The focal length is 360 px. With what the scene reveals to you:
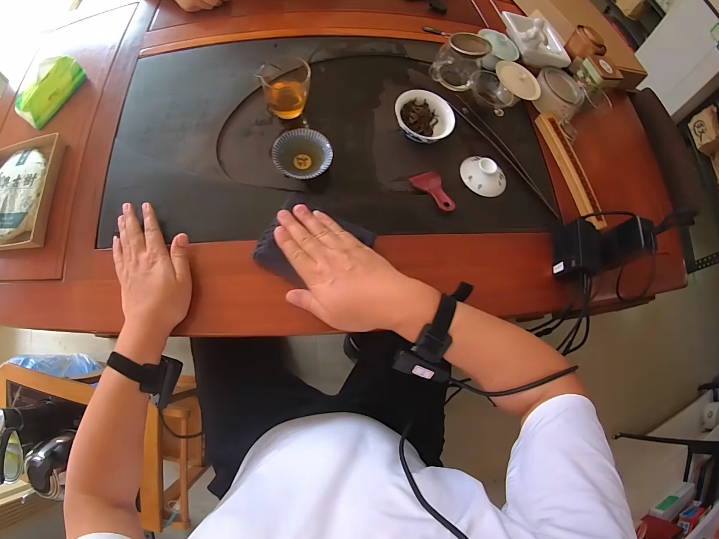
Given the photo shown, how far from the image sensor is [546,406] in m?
0.317

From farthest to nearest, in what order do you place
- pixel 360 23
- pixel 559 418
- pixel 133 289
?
pixel 360 23 → pixel 133 289 → pixel 559 418

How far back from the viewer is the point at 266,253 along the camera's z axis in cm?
44.6

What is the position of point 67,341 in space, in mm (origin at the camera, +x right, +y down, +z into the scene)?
(-1072, 283, 986)

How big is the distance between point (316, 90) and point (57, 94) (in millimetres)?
508

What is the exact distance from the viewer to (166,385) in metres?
0.391

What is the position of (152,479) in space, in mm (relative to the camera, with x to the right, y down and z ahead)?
(-345, 377, 469)

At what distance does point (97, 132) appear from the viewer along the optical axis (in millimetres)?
467

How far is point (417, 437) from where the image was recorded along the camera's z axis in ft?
1.646

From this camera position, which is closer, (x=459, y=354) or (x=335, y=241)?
(x=459, y=354)

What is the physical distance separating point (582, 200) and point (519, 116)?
0.194 m

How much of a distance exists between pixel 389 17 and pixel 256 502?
0.848m

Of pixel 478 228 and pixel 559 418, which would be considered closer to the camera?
pixel 559 418

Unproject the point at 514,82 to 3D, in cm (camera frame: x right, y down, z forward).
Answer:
(28.9, -32.3, 53.1)

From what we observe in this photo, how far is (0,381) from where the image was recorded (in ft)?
1.423

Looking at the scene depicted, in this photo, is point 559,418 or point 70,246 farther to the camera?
point 70,246

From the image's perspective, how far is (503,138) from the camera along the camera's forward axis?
566 millimetres

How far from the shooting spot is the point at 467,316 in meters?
0.381

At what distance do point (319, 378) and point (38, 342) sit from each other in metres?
1.096

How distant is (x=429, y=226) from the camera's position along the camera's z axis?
0.498 m

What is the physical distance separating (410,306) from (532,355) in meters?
0.151

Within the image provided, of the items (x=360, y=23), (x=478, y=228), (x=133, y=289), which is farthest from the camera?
(x=360, y=23)

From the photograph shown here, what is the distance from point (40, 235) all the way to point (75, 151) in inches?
6.80
